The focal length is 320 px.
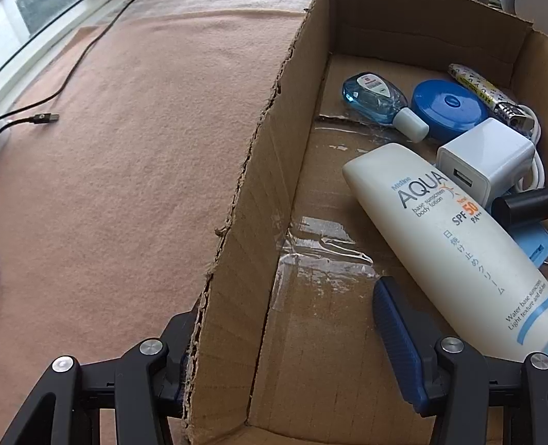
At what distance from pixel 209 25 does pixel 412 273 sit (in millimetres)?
271

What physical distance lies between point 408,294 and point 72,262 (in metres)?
0.17

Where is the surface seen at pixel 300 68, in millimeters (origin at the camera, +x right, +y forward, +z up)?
(11, 129, 68)

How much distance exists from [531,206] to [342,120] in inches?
4.32

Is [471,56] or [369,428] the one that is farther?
[471,56]

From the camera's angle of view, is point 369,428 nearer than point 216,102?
Yes

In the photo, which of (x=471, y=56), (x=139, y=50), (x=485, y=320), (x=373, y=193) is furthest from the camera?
(x=139, y=50)

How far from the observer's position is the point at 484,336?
86mm

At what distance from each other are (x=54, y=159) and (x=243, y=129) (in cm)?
14.3

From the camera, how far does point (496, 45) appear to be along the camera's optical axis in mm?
154

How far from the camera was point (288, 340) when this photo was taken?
0.377 ft

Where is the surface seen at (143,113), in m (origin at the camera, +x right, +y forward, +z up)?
(-0.091, 0.196, 0.073)

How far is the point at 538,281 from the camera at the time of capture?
8.4cm

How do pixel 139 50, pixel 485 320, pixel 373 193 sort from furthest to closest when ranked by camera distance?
pixel 139 50 → pixel 373 193 → pixel 485 320

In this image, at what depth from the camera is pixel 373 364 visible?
0.11 metres

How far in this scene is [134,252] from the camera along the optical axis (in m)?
0.15

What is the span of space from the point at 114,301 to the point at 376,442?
12.8cm

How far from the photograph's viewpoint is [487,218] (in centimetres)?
10.3

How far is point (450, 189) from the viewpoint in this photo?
0.363 feet

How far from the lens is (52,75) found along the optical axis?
10.02 inches

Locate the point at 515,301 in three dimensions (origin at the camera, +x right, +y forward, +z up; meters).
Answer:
(0.080, 0.082, -0.028)

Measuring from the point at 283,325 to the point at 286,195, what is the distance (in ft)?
0.17

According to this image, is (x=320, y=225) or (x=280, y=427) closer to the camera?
(x=280, y=427)
